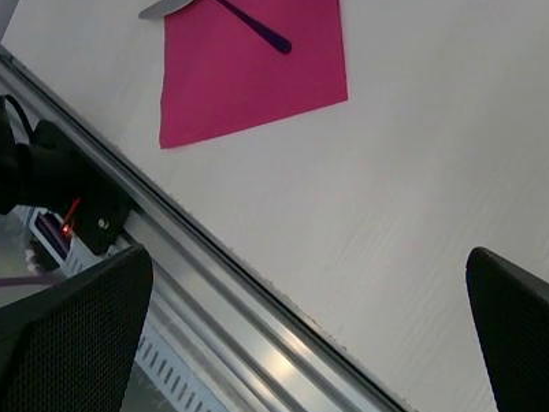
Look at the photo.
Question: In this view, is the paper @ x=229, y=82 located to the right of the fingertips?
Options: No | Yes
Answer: No

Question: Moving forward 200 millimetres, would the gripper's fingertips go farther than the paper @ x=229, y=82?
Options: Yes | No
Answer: No

